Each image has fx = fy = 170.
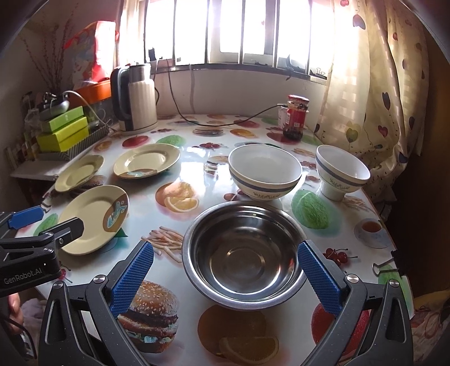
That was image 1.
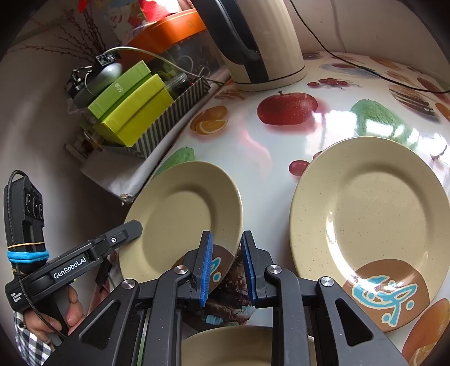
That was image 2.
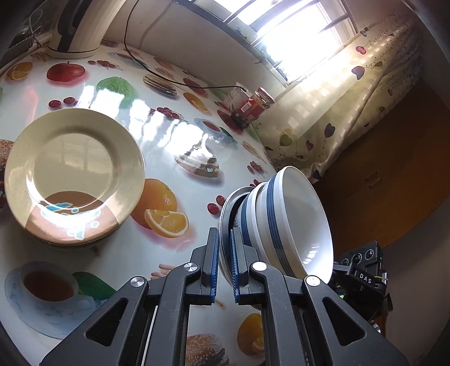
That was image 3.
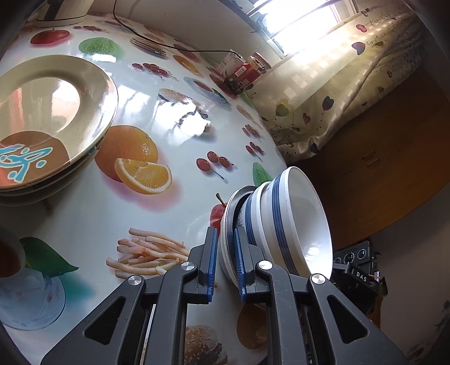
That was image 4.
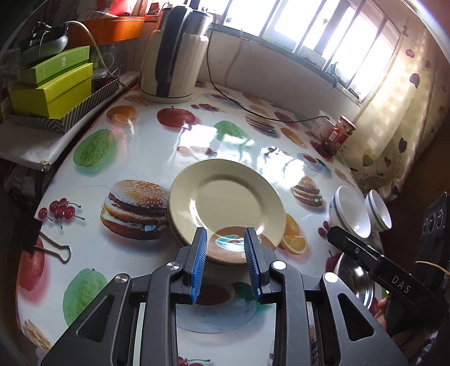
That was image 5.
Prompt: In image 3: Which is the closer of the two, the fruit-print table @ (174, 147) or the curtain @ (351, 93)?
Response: fruit-print table

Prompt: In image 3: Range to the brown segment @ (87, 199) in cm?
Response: 11.0

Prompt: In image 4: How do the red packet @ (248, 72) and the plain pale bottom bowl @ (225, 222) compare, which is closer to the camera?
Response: plain pale bottom bowl

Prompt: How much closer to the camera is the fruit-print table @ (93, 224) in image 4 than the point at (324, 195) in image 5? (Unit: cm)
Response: 25.2

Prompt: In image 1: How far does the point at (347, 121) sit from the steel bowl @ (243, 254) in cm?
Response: 57.8

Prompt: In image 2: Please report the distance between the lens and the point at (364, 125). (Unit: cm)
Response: 13.3

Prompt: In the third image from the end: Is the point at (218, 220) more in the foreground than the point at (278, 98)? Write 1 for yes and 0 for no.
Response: 1

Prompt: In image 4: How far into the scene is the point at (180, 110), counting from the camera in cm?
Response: 22.0

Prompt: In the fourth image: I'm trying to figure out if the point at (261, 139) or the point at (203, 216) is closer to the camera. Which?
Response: point at (203, 216)

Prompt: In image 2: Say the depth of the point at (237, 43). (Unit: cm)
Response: 14.5

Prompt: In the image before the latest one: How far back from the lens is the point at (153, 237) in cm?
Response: 12.1

